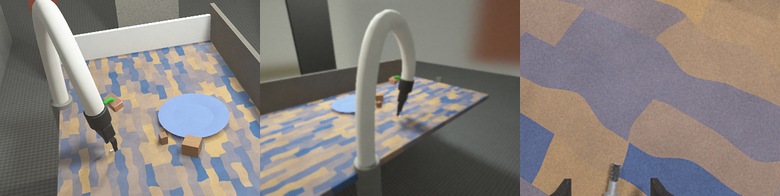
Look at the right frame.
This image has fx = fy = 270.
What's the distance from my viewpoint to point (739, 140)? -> 18.5 cm
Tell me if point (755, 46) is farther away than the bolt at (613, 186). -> Yes
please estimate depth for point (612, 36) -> 18.6 cm
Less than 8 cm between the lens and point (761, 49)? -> No
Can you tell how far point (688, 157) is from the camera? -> 18.1 cm
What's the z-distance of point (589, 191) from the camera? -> 17.2 cm
